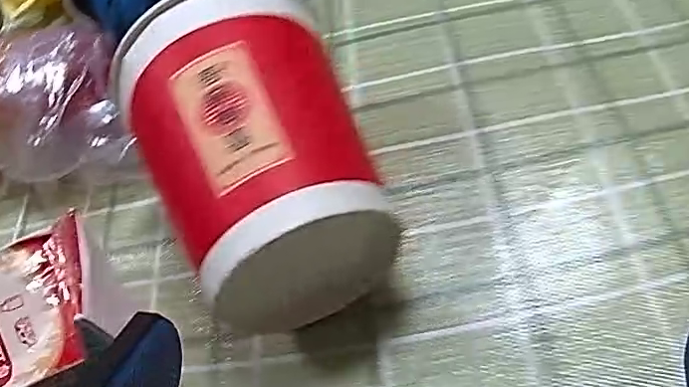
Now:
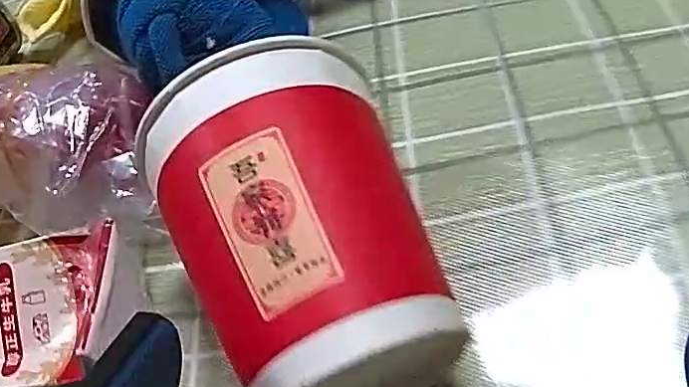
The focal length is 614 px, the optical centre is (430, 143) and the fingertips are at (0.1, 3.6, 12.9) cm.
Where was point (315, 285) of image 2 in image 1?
[264, 164]
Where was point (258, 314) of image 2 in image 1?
[212, 193]
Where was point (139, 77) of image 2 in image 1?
[113, 36]
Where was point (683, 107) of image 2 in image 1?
[610, 50]
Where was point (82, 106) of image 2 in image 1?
[60, 63]
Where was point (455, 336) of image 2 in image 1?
[389, 224]
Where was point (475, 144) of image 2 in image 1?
[415, 85]
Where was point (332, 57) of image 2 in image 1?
out of view
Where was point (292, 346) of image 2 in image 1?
[242, 219]
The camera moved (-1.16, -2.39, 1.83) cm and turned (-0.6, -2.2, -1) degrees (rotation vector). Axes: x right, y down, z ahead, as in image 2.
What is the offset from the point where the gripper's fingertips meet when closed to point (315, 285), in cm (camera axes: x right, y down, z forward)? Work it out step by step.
Match in image 1: (264, 164)
Lens distortion: small
With the camera's turn undone = (264, 164) rotated by (0.6, 2.2, 1) degrees = (289, 155)
Parallax in y = 155 − 285 = -130 px
Pixels from centre = 155 − 143 = 12 px
Depth = (focal length × move down − pixels from centre × move ahead) ÷ parallax = (614 × (-2.39) − 12 × 1.83) ÷ (-130) = (-1467.46 − 21.96) ÷ (-130) = -1489.42 ÷ (-130) = 11.5 cm
Right of the camera = (x − centre x) × depth ÷ focal length = (315 − 430) × 11.5 ÷ 614 = -2.2 cm
Down from the camera = (y − centre y) × depth ÷ focal length = (285 − 143) × 11.5 ÷ 614 = 2.7 cm
From the fingertips = (right, down, depth) − fingertips = (-2.2, 2.7, 11.5) − (0.1, 3.6, 12.9) = (-2.3, -0.9, -1.4) cm
Between the fingers? maybe
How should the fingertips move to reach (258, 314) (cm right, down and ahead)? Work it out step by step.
Match in image 1: (212, 193)
Lens distortion: small
With the camera's turn undone = (212, 193) rotated by (0.6, 2.2, 1) degrees = (238, 182)
Parallax in y = 182 − 314 = -132 px
Pixels from centre = 182 − 143 = 39 px
Depth = (focal length × move down − pixels from centre × move ahead) ÷ parallax = (614 × (-2.39) − 39 × 1.83) ÷ (-132) = (-1467.46 − 71.37) ÷ (-132) = -1538.83 ÷ (-132) = 11.7 cm
Right of the camera ≈ -3.5 cm
Down from the camera ≈ 3.5 cm
From the fingertips = (right, down, depth) − fingertips = (-3.5, 3.5, 11.7) − (0.1, 3.6, 12.9) = (-3.6, -0.1, -1.2) cm
Between the fingers? maybe
